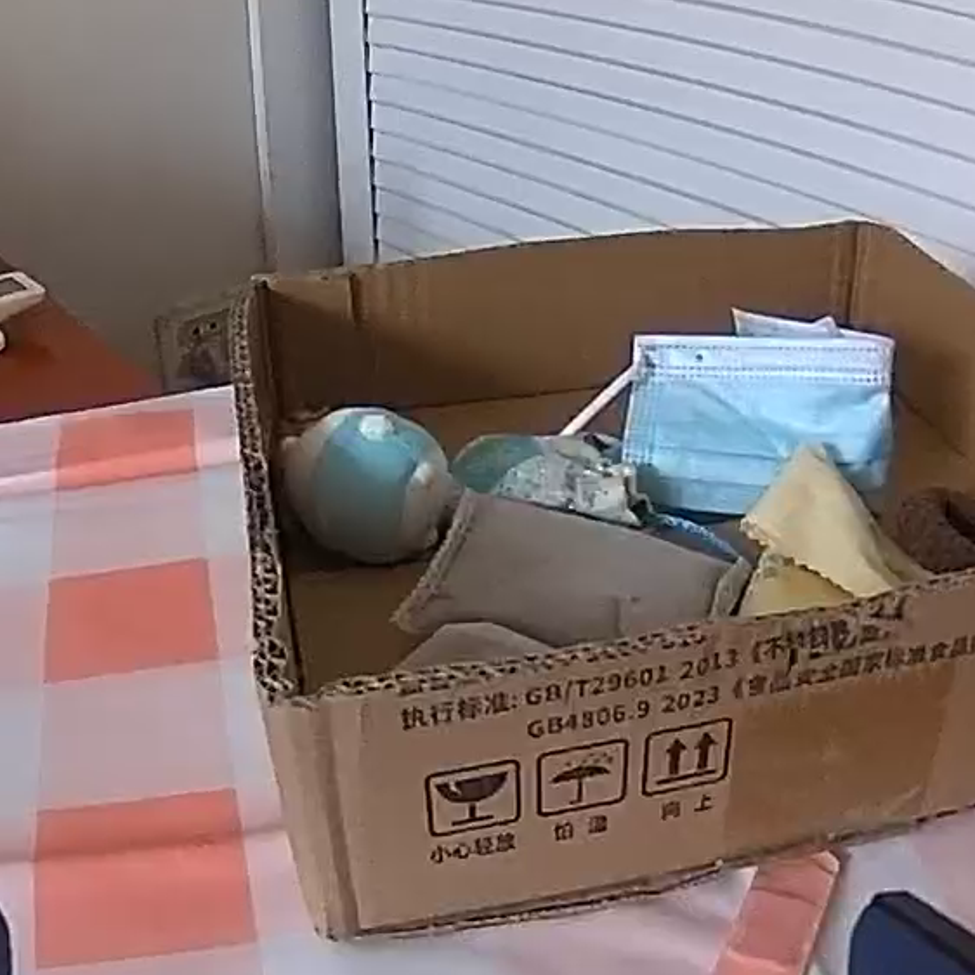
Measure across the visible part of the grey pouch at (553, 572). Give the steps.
Physical span ~ 8.9 cm
Opposite edges: (429, 564), (740, 584)
Span in the image = sqrt((740 - 429)**2 + (584 - 564)**2) = 312 px
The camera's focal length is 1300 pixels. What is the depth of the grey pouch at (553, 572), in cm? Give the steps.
Distance from the camera = focal length * physical span / span in the image = 1300 * 8.9 / 312 = 37.1 cm
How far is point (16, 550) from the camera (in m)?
0.443
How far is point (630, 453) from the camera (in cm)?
40.9
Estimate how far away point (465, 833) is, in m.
0.284
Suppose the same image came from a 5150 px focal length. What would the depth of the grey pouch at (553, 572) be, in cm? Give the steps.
Distance from the camera = focal length * physical span / span in the image = 5150 * 8.9 / 312 = 146.9 cm
